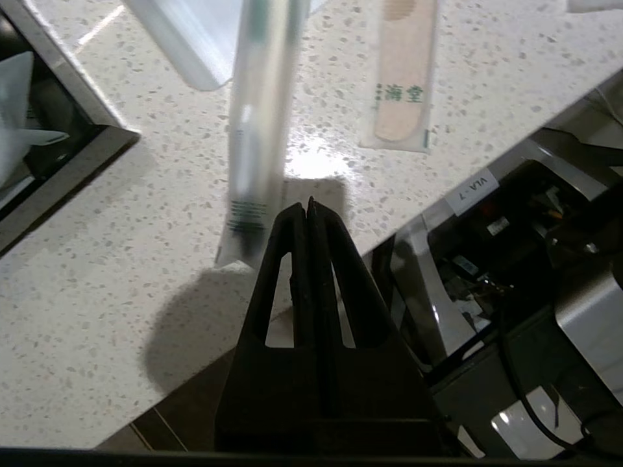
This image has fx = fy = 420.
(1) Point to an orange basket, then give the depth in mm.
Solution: I can't see the orange basket here.
